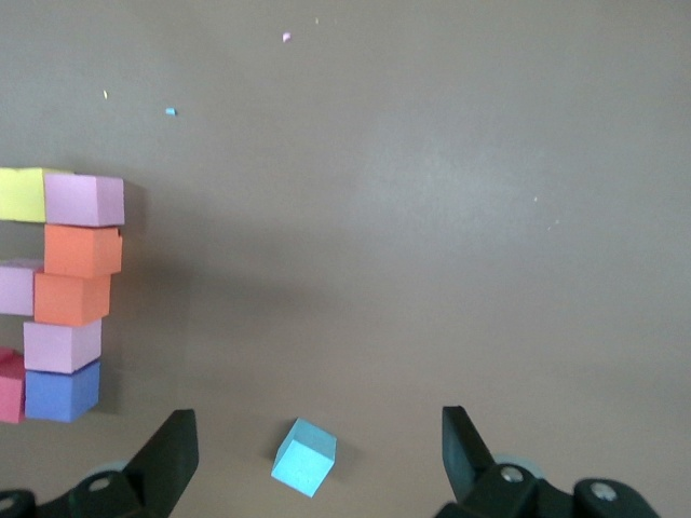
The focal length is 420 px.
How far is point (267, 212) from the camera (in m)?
0.55
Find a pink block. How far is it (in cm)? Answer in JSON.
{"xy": [80, 200], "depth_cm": 48.8}
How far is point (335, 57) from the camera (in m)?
0.52
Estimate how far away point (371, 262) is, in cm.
55.1
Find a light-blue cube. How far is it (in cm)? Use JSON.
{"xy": [306, 458], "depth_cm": 52.8}
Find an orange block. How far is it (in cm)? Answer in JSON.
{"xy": [78, 250], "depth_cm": 49.4}
